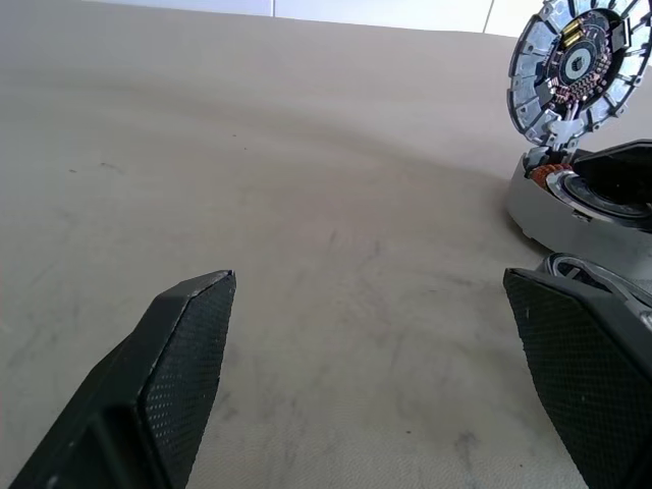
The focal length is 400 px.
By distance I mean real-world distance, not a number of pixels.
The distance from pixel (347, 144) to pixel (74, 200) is 17.0 centimetres.
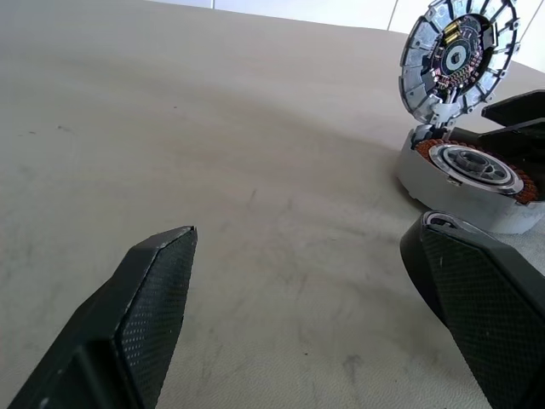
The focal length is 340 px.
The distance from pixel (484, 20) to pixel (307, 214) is 17.0 centimetres.
